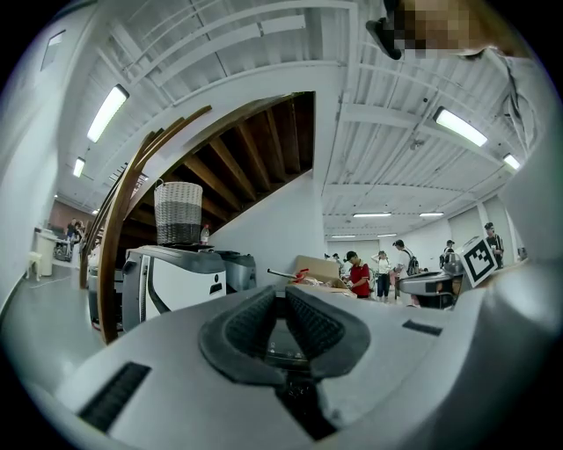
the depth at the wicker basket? 0.78 metres
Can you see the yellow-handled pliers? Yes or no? no
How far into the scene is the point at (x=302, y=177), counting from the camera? 2.16 metres
